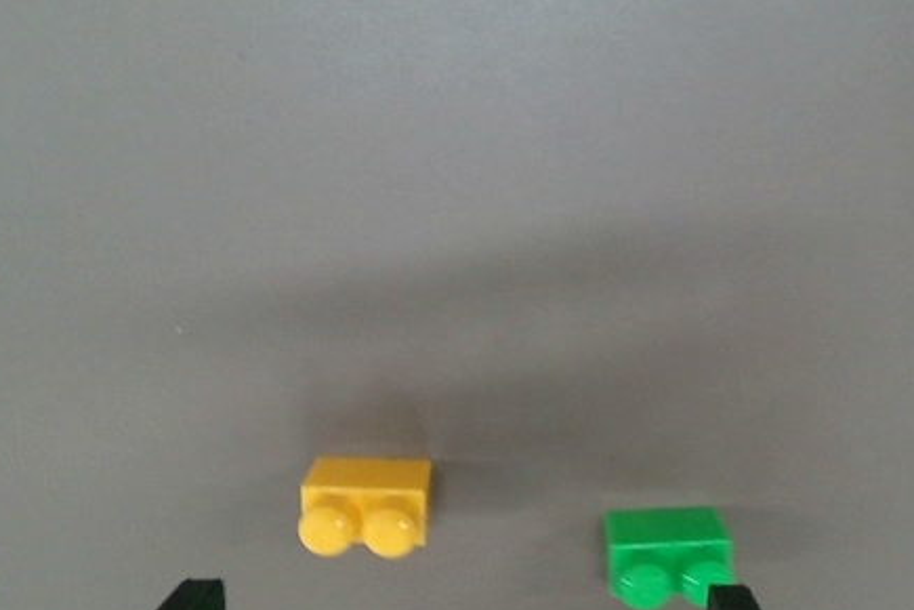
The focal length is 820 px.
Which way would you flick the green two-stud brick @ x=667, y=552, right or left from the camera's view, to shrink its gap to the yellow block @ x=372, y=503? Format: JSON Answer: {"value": "left"}
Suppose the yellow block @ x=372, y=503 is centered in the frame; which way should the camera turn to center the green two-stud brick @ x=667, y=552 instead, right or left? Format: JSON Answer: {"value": "right"}
